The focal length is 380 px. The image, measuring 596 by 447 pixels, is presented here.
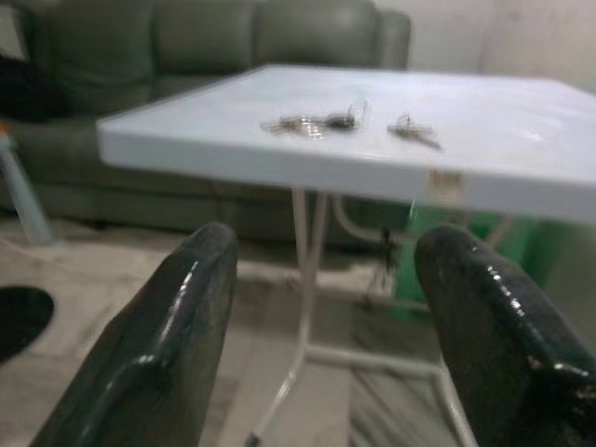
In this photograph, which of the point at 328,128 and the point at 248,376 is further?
the point at 248,376

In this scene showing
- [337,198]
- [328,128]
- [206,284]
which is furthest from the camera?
[337,198]

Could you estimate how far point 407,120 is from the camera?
1.571 feet

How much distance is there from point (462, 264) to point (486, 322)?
0.01 metres

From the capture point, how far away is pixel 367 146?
37.7 cm

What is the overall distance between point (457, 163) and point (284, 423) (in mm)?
754

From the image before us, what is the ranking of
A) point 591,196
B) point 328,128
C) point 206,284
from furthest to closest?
point 328,128 > point 591,196 > point 206,284

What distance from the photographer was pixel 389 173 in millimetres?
358

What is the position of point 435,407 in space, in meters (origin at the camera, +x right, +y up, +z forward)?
(0.331, -0.452, 0.897)

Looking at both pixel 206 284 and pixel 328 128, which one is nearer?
pixel 206 284

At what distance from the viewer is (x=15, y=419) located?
840 mm

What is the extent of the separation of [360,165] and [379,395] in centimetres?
75.8

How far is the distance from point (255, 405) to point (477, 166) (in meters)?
0.79

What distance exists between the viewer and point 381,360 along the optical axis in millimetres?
889

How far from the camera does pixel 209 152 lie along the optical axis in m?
0.39

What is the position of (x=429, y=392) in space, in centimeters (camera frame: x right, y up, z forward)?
(32.9, -43.2, 93.1)

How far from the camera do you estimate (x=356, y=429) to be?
84.9 centimetres

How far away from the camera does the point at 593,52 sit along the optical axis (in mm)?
911

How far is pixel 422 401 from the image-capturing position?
0.91m

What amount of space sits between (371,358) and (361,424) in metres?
0.14

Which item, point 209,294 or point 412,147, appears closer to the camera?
point 209,294

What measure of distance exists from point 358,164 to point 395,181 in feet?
0.12

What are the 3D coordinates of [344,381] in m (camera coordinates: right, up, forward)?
(0.119, -0.414, 0.956)
